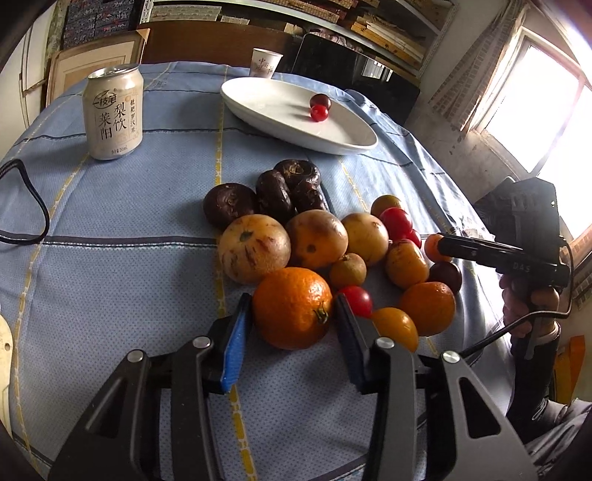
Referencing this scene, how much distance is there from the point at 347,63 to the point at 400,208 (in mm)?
1350

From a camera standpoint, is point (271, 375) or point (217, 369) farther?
point (271, 375)

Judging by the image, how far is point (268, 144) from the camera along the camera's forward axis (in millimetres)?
254

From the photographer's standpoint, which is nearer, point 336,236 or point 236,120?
point 336,236

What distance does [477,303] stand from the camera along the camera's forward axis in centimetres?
20.7

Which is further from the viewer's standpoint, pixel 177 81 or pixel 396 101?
pixel 396 101

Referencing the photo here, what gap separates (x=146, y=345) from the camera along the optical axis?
96 millimetres

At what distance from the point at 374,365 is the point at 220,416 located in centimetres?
8.0

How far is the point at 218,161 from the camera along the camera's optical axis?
20.8 cm

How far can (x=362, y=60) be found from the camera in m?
1.009

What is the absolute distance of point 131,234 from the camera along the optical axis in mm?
133

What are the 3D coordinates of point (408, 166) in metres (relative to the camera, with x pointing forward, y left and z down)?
(0.376, -0.220, -0.147)

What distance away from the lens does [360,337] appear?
0.265 ft

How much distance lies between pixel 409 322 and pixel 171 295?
0.144 metres

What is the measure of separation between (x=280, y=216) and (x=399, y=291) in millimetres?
120

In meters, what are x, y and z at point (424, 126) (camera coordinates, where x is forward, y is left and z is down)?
(1.352, -1.000, -0.895)

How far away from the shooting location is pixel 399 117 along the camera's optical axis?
1387 mm

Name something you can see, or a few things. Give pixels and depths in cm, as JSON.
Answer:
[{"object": "tangerine", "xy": [292, 308], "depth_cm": 10.0}]
